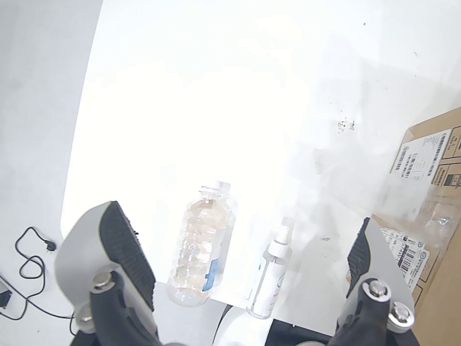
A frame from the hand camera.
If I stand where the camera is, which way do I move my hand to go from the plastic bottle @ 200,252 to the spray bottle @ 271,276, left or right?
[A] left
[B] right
B
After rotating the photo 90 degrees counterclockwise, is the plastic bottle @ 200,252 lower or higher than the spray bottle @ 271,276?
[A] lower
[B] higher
A
